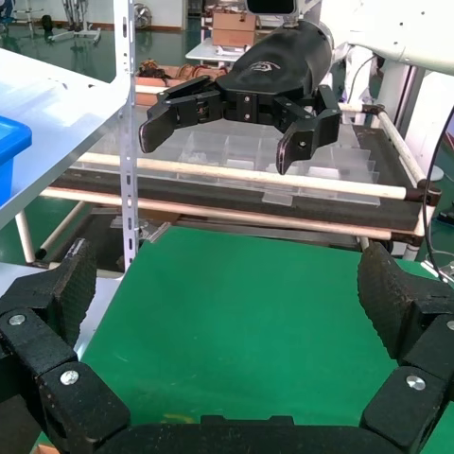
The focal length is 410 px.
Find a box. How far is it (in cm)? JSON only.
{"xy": [232, 26], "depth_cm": 262.7}
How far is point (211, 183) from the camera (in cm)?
89.8
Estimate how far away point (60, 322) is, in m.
0.123
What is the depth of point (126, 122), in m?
0.585
